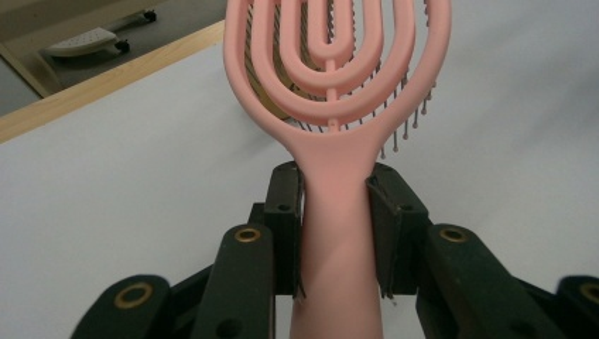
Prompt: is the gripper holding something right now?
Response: Yes, it is.

Prompt: Less than 10 centimeters from the camera: is that where pixel column 538, row 112 is?
Response: No

Prompt: Say the depth of pixel column 581, row 194. No need to be exact.
Response: Approx. 20 centimeters

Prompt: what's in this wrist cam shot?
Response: A dark two-jaw gripper is holding a pink vented hairbrush by its handle above a white surface.

Prompt: What's the camera's distance to the brush located at column 332, row 141? No need to be exact.
Response: Approx. 8 centimeters

Prompt: How far is pixel column 188, row 245 from where the picture was taken? No need to be exact.
Response: Approx. 21 centimeters

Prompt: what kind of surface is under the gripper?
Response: It's a plain white tabletop with a wood-coloured edge.

